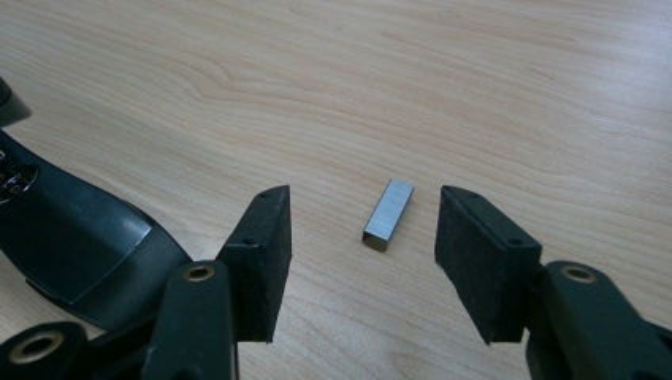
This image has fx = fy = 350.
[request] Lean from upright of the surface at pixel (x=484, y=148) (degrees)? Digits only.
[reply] 90
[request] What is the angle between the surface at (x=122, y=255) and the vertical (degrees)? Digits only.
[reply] 85
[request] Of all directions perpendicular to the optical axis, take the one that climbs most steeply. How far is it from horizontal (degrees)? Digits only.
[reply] 38
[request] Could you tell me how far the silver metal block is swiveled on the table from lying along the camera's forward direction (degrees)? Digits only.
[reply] 27
